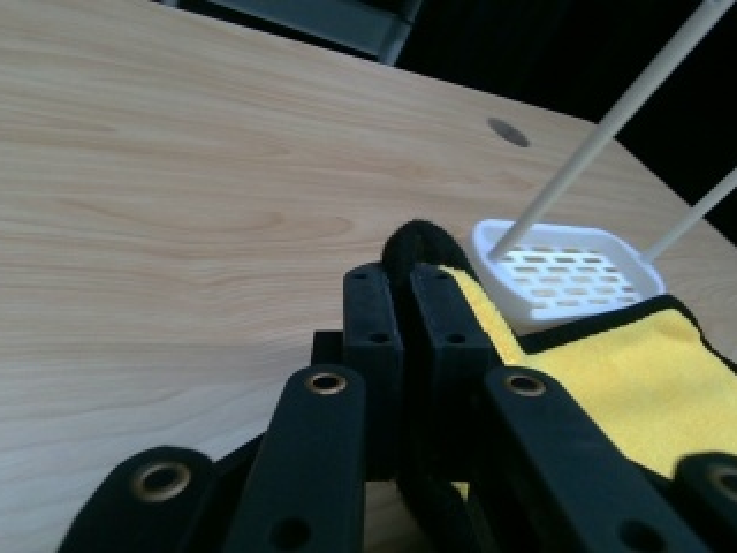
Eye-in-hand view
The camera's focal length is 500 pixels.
Which would the camera see as farther away: pixel x=137, y=261 or pixel x=286, y=180?
pixel x=286, y=180

Estimate how far from the lens the white basket is. Use mm.
~322 mm

For my depth test, please say which of pixel x=475, y=344 and pixel x=696, y=28 is the farther object.
pixel x=696, y=28

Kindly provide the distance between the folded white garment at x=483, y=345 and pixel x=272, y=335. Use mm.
I can't tell, because I don't see any folded white garment.

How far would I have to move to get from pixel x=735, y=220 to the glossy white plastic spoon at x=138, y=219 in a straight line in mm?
This image doesn't seem to have a glossy white plastic spoon in it.

